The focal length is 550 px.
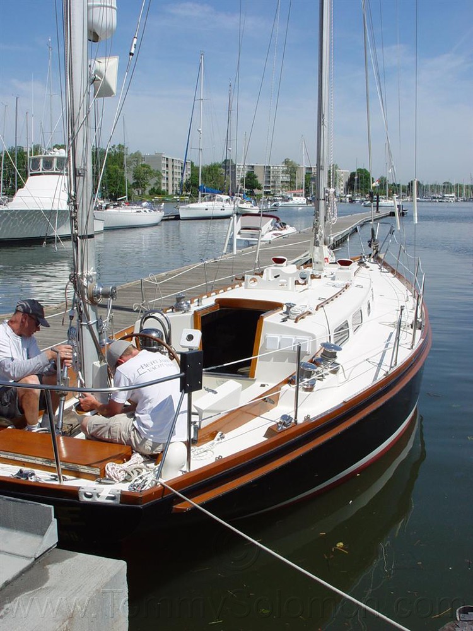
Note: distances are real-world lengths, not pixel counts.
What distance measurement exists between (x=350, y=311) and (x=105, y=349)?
12.3ft

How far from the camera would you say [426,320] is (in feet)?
31.0

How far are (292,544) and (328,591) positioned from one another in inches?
25.1

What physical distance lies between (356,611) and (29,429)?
3.35m

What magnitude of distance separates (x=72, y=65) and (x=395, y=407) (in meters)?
5.09

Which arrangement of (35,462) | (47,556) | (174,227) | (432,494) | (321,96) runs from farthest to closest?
(174,227) → (321,96) → (432,494) → (35,462) → (47,556)

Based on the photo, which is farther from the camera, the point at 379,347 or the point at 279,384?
the point at 379,347

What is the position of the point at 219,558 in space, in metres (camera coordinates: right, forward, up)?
(-0.15, 5.04, -2.24)

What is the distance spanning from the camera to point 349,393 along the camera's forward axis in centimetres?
611

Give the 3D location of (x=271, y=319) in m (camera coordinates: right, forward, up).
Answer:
(0.43, 6.75, -0.05)

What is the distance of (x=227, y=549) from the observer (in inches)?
199

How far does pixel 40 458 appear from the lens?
441 centimetres

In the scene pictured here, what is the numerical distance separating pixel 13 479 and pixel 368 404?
364cm

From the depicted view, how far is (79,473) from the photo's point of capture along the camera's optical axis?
169 inches

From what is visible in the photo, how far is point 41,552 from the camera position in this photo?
3338mm

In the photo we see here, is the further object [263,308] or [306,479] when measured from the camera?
[263,308]

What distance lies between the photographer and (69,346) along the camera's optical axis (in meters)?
5.15

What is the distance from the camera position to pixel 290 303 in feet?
23.4

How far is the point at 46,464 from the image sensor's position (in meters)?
4.38

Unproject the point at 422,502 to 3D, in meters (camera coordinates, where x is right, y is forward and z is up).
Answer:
(2.18, 6.39, -2.19)

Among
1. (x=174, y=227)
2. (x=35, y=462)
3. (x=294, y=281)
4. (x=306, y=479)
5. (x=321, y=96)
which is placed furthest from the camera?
(x=174, y=227)

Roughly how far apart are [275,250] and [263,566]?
2121cm

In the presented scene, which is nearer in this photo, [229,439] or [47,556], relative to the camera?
[47,556]
